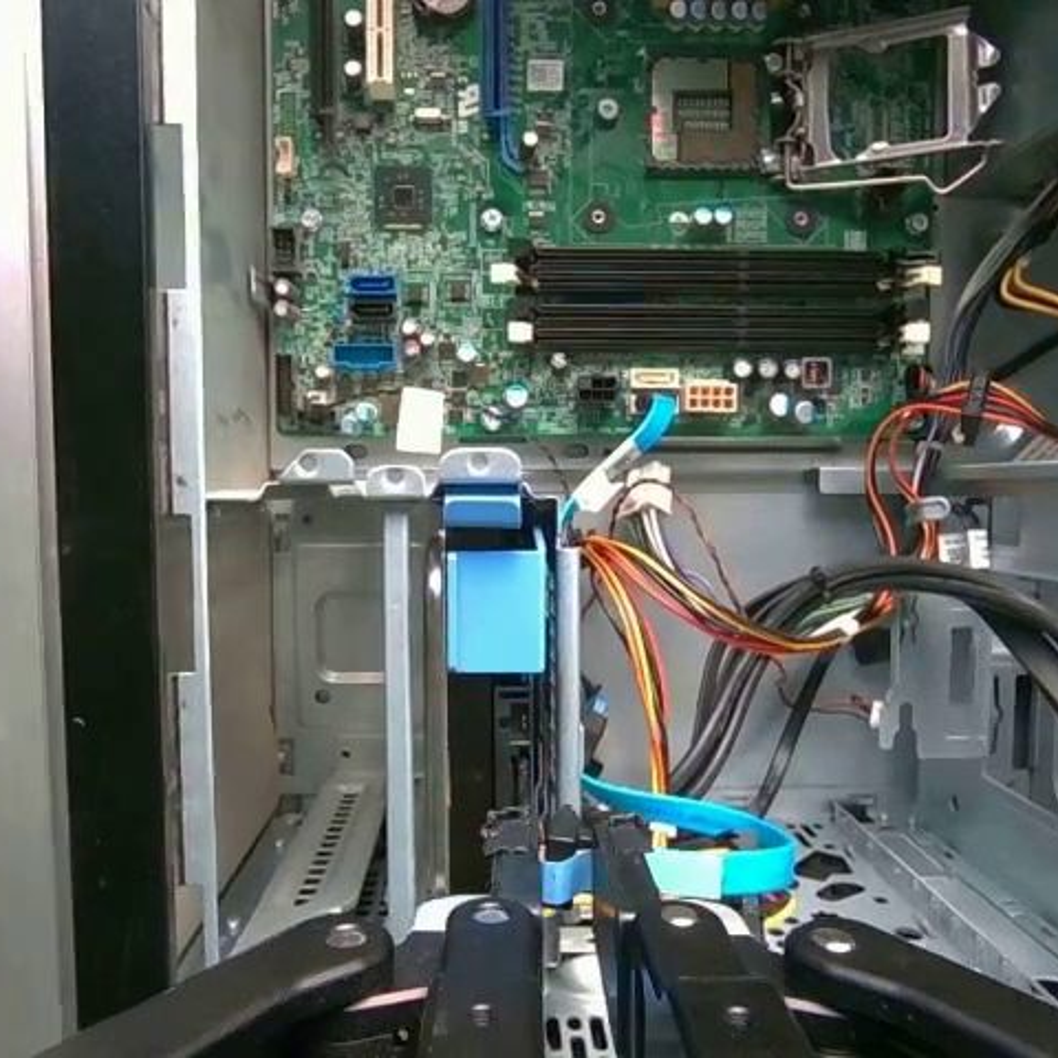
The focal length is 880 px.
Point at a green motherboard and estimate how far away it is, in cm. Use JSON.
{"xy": [538, 225], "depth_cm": 32.3}
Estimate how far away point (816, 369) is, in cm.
32.3
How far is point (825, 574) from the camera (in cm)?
29.0
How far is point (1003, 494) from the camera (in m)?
0.288
